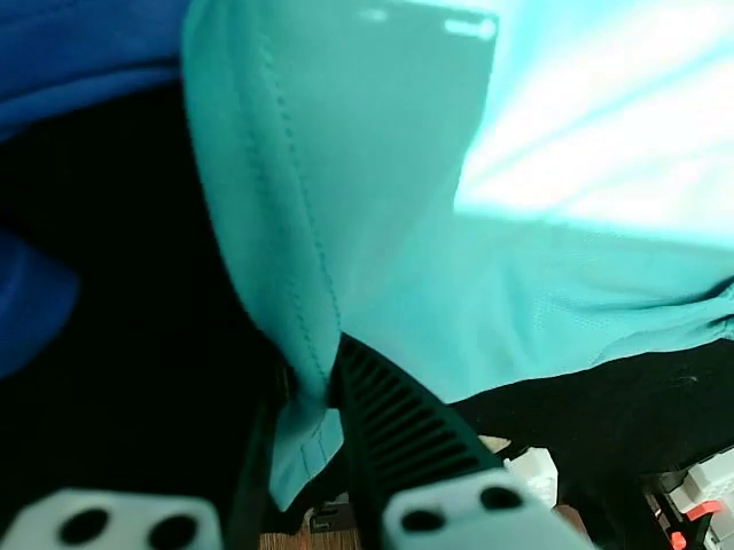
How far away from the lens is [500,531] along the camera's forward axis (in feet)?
0.240

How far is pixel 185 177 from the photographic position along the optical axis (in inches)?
4.69

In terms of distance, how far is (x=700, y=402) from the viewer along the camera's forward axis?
0.261m

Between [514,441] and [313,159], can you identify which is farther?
[514,441]

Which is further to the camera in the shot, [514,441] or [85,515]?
[514,441]

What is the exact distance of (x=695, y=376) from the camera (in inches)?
9.56

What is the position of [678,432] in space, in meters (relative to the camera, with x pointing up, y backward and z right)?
(-0.089, -0.281, 0.175)

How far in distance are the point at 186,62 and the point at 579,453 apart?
10.77 inches

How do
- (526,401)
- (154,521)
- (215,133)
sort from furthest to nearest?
1. (526,401)
2. (215,133)
3. (154,521)

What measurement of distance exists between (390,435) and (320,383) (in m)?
0.032

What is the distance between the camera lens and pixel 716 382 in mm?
249

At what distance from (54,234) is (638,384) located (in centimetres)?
24.0

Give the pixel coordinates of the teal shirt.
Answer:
[539, 287]

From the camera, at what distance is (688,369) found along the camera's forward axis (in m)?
0.238

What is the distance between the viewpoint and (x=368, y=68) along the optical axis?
0.105m

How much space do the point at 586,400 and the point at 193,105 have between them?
0.717 ft

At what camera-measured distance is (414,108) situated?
0.374ft

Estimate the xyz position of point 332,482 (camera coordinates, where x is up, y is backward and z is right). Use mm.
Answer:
(-100, -243, -10)
